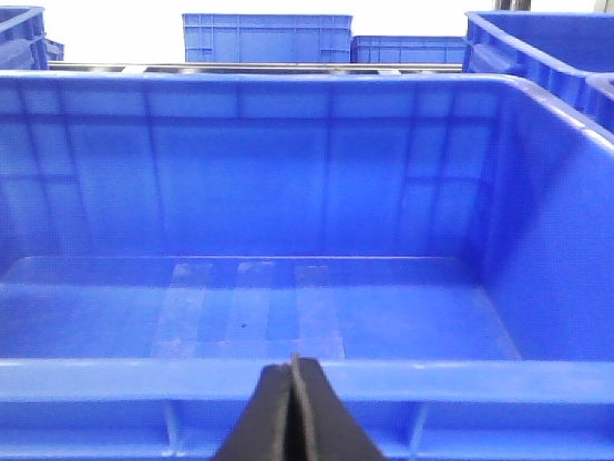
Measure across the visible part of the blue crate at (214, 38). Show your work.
True size ≈ 43.3 cm
Opposite edges: (184, 37), (350, 39)
Size in pixels = √((350 − 184)² + (39 − 37)²) = 166 px
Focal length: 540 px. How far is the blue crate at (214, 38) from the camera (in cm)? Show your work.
Depth = focal length × true size / size in pixels = 540 × 43.3 / 166 = 140.9 cm
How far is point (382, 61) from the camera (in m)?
1.772
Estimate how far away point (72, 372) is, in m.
0.145
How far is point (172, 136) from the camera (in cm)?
42.7
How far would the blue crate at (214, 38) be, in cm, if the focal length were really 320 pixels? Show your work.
Depth = focal length × true size / size in pixels = 320 × 43.3 / 166 = 83.5 cm
